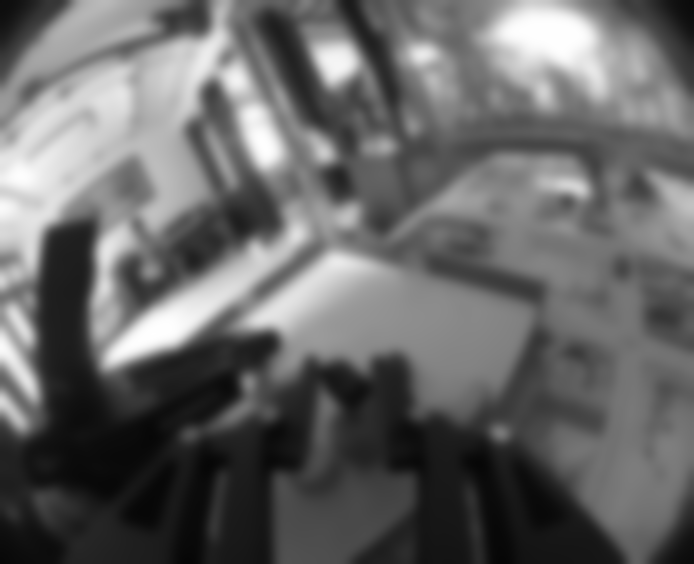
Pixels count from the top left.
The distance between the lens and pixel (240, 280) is 258 centimeters.
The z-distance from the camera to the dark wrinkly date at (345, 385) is 11 centimeters.
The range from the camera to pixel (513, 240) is 25 centimeters.
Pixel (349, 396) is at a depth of 11 centimeters.
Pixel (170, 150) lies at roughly 350 centimeters from the camera.
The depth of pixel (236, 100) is 359 centimeters.
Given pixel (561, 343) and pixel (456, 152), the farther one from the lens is pixel (456, 152).
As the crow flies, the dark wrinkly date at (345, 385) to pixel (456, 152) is 144 centimeters.
